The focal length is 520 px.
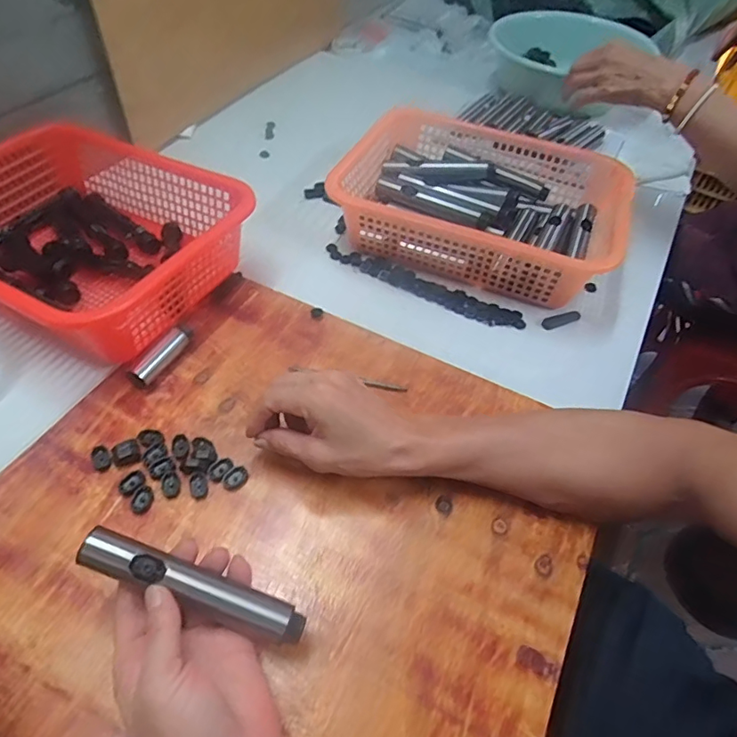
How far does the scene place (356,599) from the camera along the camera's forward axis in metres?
0.39

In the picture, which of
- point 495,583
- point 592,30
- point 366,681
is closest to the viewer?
point 366,681

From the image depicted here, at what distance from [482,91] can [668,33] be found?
497 mm

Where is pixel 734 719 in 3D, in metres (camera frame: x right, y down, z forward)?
(0.328, 0.315, 0.466)

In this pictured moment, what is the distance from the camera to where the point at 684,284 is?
3.015 ft

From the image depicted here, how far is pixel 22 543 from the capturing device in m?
0.40

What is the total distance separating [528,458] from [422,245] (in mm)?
304

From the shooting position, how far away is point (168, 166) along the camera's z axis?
1.967 feet

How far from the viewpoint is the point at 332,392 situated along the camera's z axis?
39.7cm

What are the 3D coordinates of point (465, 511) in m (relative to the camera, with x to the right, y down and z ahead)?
(0.081, 0.119, 0.434)

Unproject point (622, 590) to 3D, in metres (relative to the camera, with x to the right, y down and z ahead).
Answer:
(0.273, 0.238, 0.558)

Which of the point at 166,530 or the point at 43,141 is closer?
the point at 166,530

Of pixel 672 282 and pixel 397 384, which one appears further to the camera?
pixel 672 282

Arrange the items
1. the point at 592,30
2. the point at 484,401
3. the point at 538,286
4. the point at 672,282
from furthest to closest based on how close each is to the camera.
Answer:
the point at 592,30 > the point at 672,282 > the point at 538,286 > the point at 484,401

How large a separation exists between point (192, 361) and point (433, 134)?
0.47m

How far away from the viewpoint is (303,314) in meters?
0.56

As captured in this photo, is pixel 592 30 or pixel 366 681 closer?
pixel 366 681

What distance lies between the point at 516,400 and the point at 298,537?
0.813 ft

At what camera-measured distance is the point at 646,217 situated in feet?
2.52

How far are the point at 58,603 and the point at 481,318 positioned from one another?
478 mm

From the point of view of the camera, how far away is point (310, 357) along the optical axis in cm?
53.0

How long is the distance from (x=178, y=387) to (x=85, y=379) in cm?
11.0

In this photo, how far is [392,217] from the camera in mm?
588
